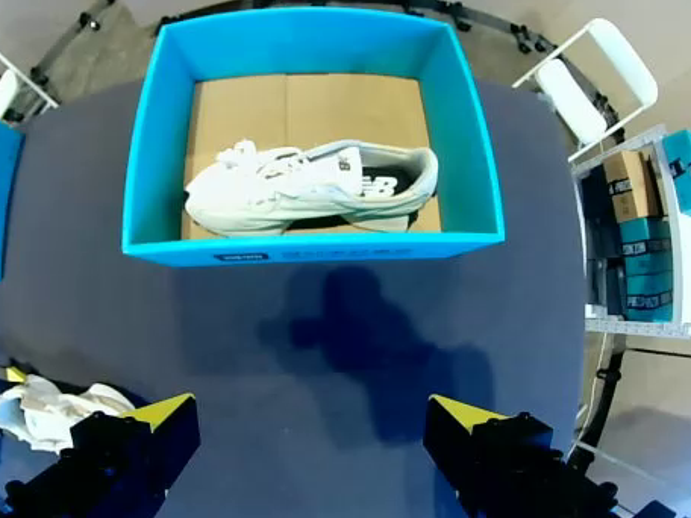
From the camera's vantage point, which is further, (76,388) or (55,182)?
(55,182)

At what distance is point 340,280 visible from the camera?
0.408 metres

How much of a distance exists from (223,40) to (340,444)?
1.874 feet

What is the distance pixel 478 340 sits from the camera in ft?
1.397

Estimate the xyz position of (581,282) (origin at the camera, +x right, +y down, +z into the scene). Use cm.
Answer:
(43.6, 3.2, 47.0)

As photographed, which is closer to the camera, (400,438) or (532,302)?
(400,438)

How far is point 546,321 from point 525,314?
0.053m

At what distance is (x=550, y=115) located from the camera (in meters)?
0.508

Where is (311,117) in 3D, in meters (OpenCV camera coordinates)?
(-0.045, -0.205, 0.427)

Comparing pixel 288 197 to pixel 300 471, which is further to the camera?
pixel 300 471

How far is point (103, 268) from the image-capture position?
14.32 inches

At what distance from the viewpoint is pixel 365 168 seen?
377 millimetres

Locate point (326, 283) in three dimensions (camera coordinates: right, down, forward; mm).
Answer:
(-24, 32, 405)

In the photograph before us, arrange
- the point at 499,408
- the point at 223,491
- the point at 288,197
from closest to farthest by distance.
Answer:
the point at 288,197, the point at 223,491, the point at 499,408

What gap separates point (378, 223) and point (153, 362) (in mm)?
354

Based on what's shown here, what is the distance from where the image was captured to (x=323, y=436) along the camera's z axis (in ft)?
1.246

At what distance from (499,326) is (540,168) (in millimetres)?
292

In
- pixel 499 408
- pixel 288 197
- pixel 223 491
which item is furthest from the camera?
pixel 499 408

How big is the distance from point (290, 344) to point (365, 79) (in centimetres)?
41.0

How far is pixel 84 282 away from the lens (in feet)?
1.168

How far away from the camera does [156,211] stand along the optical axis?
30.8cm

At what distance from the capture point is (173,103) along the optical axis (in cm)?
33.6

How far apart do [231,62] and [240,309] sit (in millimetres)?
357
